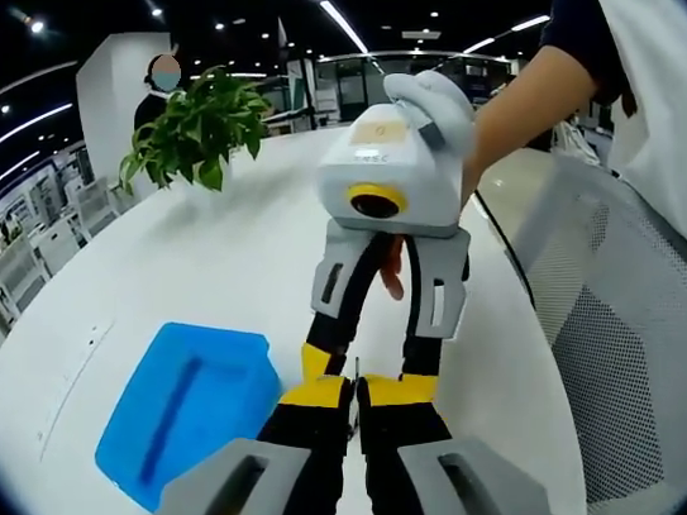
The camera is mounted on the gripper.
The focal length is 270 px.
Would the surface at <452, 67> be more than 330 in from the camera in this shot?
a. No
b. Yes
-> a. No
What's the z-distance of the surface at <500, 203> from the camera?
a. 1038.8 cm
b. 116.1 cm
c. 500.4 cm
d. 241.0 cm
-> d. 241.0 cm
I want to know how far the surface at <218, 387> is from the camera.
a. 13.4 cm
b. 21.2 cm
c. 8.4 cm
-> b. 21.2 cm
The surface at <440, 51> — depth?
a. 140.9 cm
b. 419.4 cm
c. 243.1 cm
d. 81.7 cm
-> b. 419.4 cm
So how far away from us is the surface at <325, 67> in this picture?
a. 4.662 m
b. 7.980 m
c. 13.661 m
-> a. 4.662 m
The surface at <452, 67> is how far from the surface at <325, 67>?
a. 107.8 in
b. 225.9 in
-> a. 107.8 in
